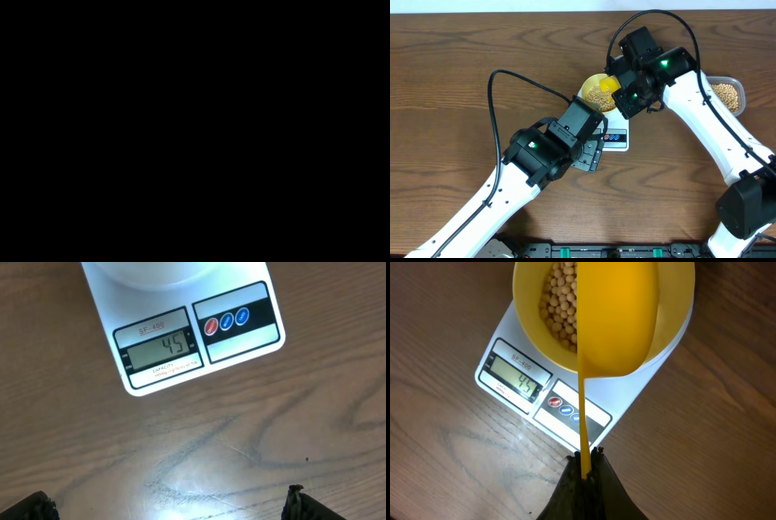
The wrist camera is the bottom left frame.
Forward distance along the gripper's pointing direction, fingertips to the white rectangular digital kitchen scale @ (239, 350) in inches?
In the gripper's forward direction, the gap from the tips to the white rectangular digital kitchen scale @ (239, 350) measures 7.7 inches.
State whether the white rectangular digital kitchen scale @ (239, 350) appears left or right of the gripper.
Aligning the TCP with the white rectangular digital kitchen scale @ (239, 350) requires a shift to the right.
